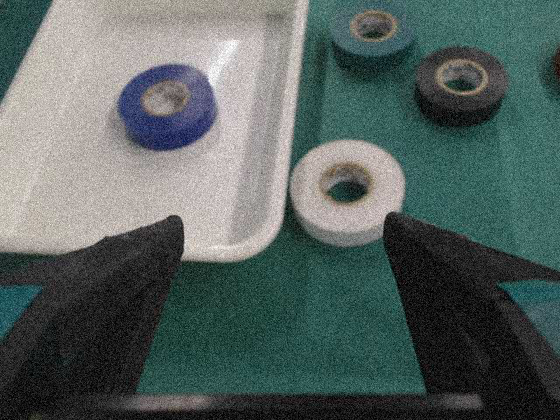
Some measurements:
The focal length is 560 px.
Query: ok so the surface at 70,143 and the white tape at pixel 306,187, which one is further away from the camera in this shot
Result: The surface at 70,143
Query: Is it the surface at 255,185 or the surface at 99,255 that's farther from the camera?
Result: The surface at 255,185
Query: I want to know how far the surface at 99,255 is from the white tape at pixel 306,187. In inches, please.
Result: 10.2 in
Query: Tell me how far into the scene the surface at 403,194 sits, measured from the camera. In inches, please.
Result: 14.3 in
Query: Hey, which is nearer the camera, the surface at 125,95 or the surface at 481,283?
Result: The surface at 481,283
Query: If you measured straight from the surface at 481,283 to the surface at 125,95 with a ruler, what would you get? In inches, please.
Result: 14.8 in
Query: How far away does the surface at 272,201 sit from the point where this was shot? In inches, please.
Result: 13.6 in
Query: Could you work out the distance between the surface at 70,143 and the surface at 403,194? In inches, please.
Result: 10.3 in
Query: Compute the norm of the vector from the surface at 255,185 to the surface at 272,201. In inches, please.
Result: 2.3 in
